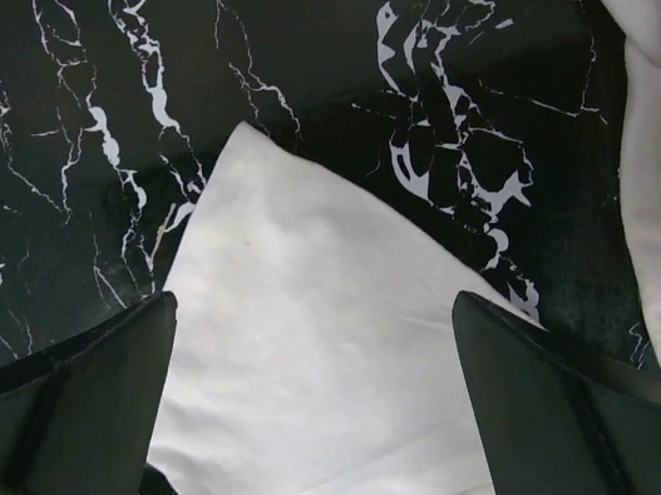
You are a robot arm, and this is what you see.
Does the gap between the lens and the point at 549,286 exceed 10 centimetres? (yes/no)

Yes.

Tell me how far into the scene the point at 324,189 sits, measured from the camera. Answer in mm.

Approximately 211 millimetres.

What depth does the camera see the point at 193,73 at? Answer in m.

0.213 metres from the camera.

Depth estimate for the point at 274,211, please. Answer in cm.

21.7 centimetres, roughly.

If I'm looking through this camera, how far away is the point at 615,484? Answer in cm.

7.1 centimetres, roughly.

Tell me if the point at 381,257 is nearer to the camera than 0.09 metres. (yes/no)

No.

